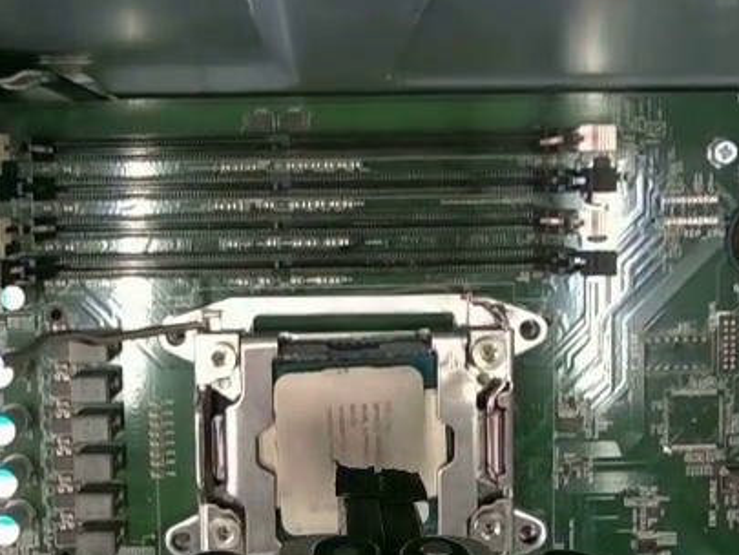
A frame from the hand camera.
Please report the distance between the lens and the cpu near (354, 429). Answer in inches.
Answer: 7.5 inches
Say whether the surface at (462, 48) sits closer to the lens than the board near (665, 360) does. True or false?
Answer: true
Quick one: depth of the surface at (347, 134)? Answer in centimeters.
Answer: 18.9 centimeters
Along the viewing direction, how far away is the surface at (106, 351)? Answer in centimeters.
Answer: 19.0 centimeters
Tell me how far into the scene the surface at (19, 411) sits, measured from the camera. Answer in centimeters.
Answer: 19.1 centimeters
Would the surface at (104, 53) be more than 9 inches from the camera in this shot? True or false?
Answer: false
